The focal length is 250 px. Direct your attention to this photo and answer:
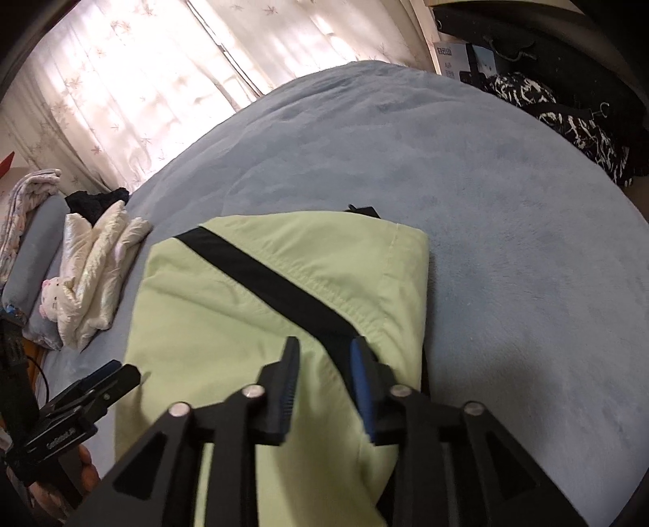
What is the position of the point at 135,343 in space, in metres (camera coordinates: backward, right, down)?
(-0.168, -0.170, 0.059)

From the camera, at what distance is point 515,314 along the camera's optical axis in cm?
11.7

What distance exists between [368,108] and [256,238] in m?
0.34

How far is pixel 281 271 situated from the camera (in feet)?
0.53

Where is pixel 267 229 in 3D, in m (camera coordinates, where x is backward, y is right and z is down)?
(-0.189, -0.046, -0.039)

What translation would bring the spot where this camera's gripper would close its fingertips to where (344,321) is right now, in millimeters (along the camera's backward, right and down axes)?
(-1, 9, -14)

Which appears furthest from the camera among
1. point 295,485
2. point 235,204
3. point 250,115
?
point 250,115

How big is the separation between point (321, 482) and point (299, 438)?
25 millimetres

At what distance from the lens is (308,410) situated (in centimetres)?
10.9

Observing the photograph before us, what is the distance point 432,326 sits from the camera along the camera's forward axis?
140 mm

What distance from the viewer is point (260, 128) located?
50.9 cm

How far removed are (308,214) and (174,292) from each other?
0.13 metres

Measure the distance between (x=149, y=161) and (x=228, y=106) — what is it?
520 millimetres

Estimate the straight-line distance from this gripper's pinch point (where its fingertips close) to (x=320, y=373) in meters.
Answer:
0.02

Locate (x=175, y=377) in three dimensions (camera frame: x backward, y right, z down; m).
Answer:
(-0.143, -0.107, 0.070)

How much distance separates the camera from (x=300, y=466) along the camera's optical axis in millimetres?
90

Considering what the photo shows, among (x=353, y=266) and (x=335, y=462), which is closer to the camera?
(x=335, y=462)

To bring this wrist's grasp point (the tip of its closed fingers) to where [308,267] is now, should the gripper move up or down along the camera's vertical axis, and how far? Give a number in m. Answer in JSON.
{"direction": "up", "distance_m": 0.043}

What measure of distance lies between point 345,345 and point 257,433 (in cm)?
6.9

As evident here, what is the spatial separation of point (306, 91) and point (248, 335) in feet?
2.38

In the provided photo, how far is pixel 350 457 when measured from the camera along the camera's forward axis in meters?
0.09

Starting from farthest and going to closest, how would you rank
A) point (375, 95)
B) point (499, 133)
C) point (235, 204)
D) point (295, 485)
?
1. point (375, 95)
2. point (235, 204)
3. point (499, 133)
4. point (295, 485)

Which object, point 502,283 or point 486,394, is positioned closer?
point 486,394

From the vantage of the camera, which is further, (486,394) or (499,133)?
(499,133)

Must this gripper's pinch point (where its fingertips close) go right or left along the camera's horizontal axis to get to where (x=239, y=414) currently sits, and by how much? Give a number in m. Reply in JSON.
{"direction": "left", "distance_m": 0.027}

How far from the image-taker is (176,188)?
53.3 cm

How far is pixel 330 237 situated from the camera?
16.0cm
